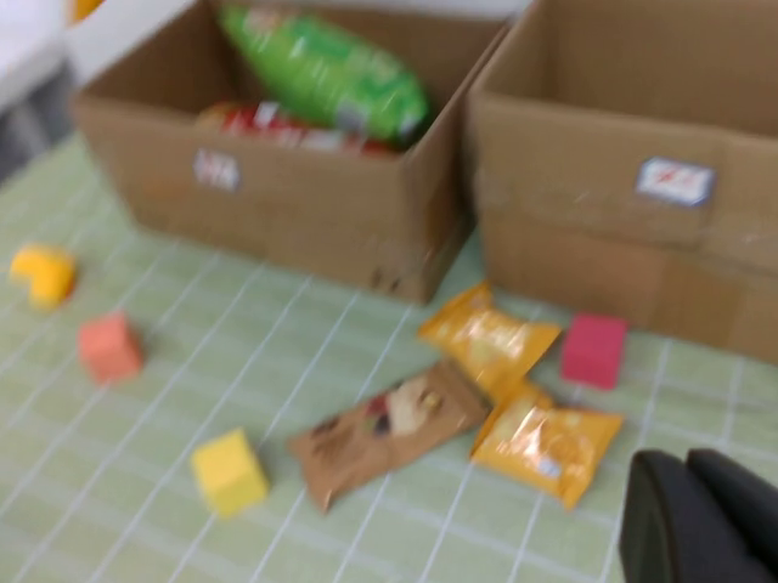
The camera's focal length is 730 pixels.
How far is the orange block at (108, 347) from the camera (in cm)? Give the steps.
True size ≈ 4.9 cm
Endpoints: (99, 319), (119, 379)
Size in the image = √((119 − 99)² + (379 − 319)²) = 63 px
Distance = focal length × true size ÷ size in the image = 730 × 4.9 ÷ 63 = 56.8 cm
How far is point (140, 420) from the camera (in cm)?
55.0
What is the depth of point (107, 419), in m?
0.554
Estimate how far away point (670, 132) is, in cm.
41.9
